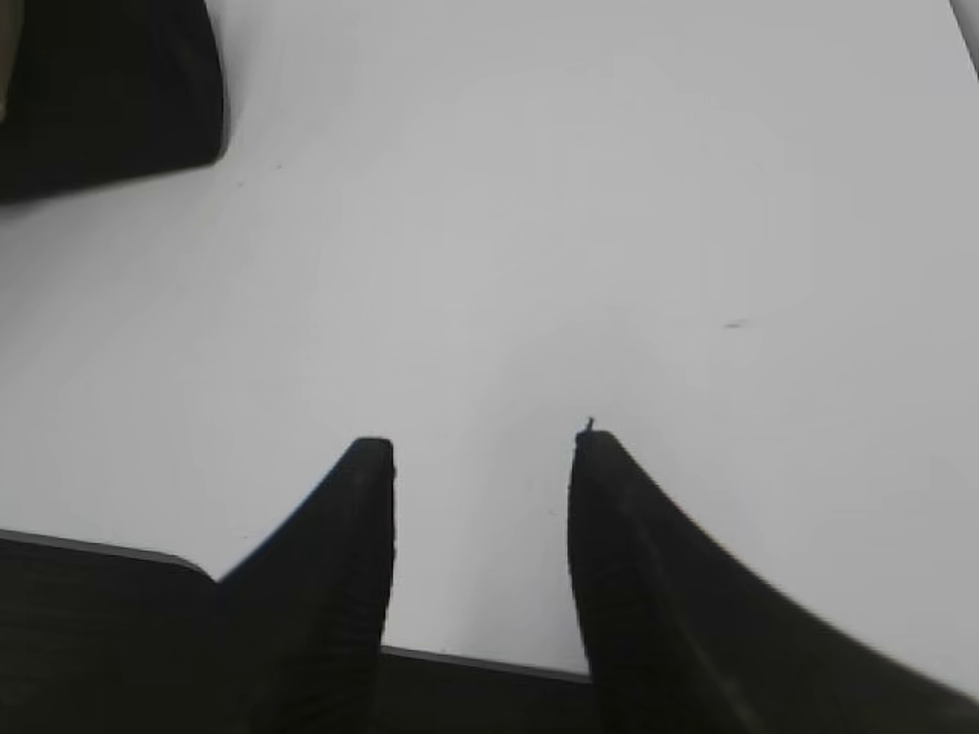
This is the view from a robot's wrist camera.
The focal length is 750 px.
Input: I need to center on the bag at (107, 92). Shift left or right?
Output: left
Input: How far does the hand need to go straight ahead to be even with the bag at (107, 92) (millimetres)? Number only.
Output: 325
